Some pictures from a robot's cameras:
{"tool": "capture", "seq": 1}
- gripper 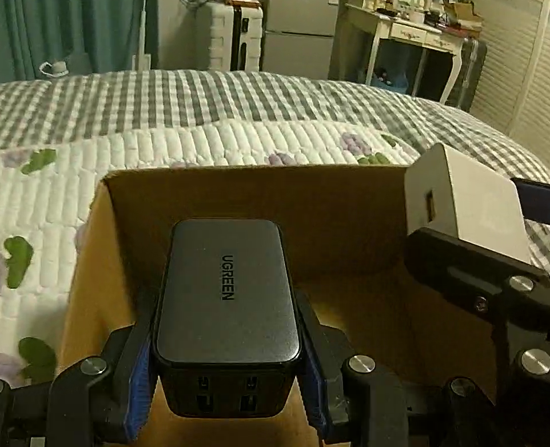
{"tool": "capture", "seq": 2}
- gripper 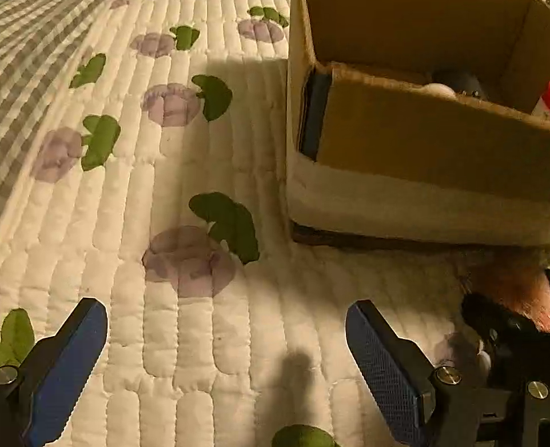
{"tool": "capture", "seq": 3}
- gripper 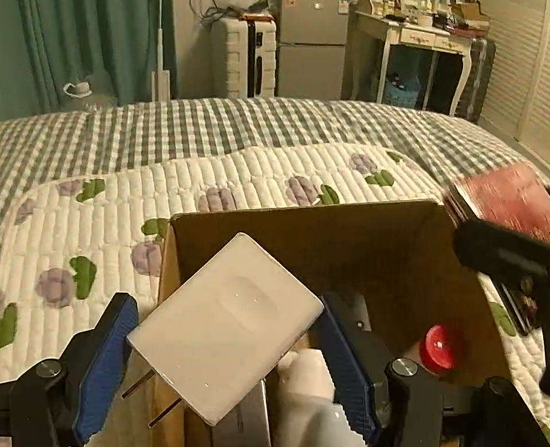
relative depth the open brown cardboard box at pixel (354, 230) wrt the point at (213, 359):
0.186 m.
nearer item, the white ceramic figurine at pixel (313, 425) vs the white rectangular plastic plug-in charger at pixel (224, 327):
The white rectangular plastic plug-in charger.
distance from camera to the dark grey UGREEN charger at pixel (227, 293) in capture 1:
0.101 m.
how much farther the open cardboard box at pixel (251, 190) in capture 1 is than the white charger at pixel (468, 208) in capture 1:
0.080 m.
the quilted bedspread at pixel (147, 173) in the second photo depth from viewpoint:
0.185 m.
